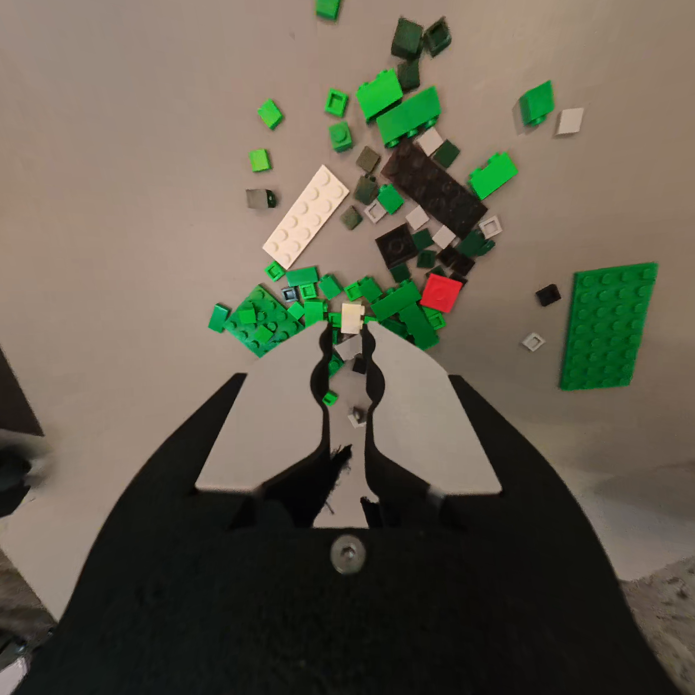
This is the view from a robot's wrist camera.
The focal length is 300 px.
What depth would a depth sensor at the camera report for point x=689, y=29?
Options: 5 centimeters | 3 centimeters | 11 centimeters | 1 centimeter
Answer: 11 centimeters
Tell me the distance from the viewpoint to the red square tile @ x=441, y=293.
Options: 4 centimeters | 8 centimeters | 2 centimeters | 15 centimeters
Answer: 15 centimeters
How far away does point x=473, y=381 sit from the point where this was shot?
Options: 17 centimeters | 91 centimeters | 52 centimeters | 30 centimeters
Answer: 17 centimeters
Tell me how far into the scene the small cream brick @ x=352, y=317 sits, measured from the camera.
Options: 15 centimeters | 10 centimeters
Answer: 15 centimeters
